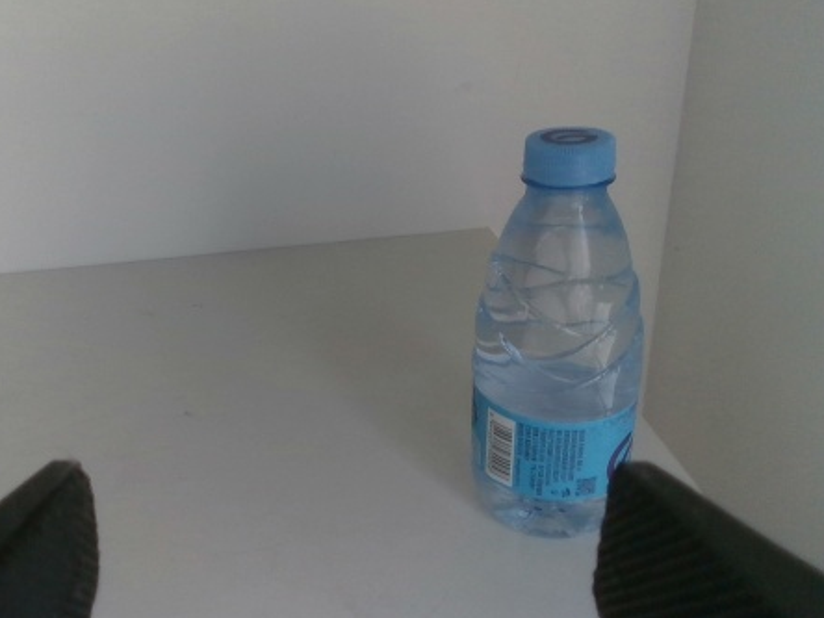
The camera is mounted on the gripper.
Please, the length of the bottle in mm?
164 mm.
